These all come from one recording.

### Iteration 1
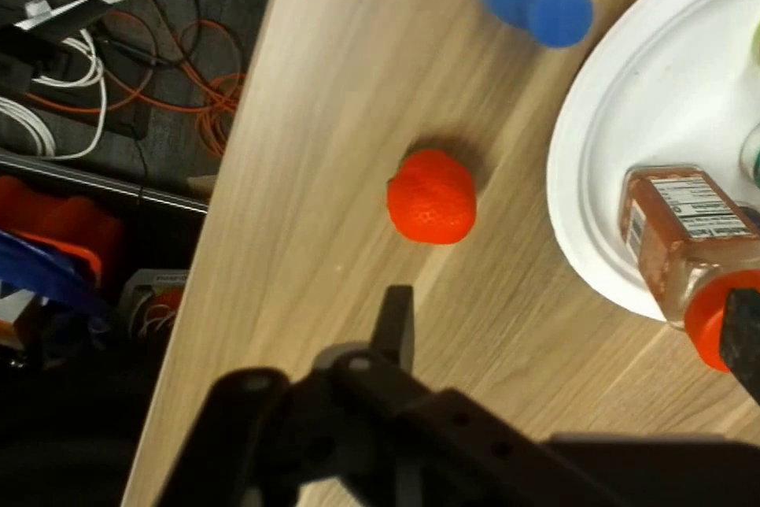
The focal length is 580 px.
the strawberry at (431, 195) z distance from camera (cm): 26

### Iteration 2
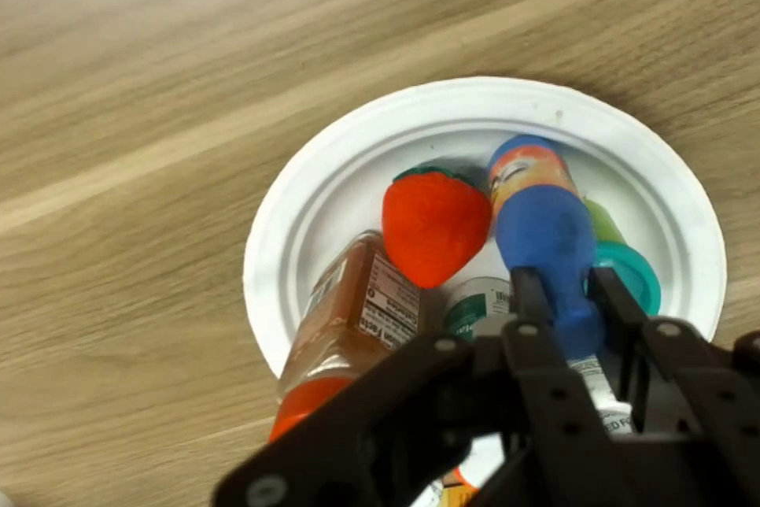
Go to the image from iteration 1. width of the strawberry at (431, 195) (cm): 4
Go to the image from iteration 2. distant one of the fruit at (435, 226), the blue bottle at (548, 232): fruit
